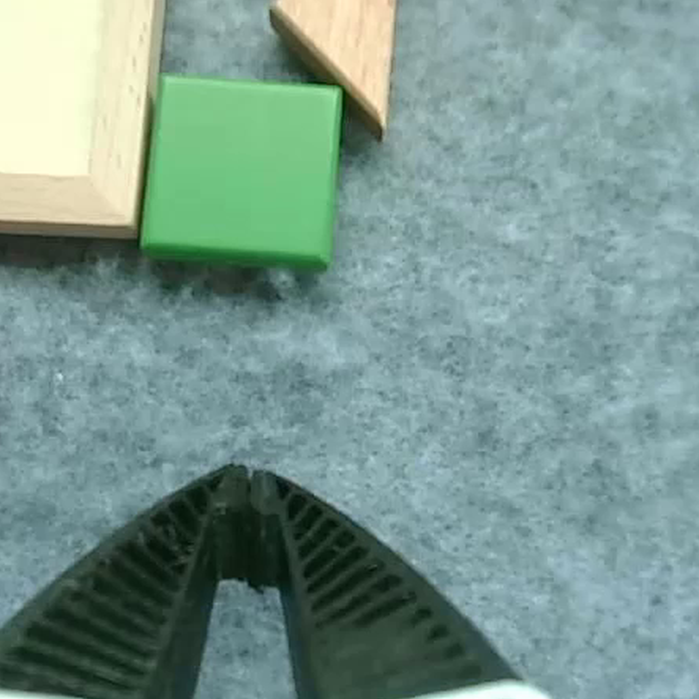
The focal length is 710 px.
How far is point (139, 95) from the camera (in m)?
0.14
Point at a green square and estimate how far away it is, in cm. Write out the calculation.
Location: (243, 169)
Opposite edges: (147, 165), (336, 179)
Apparent span = √((336 − 147)² + (179 − 165)²) = 190 px
Actual span ≈ 3.5 cm
Depth = focal length × actual span ÷ apparent span = 710 × 3.5 ÷ 190 = 13.1 cm
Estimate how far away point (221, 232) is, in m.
0.13
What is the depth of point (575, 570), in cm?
13.2
